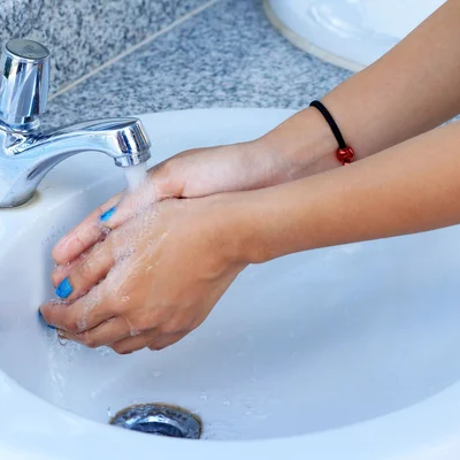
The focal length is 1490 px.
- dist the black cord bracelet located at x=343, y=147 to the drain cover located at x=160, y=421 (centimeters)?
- 24.2 cm.
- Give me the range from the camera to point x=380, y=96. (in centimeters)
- 108.9 cm.
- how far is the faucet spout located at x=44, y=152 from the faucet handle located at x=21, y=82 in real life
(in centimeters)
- 5.5 cm.
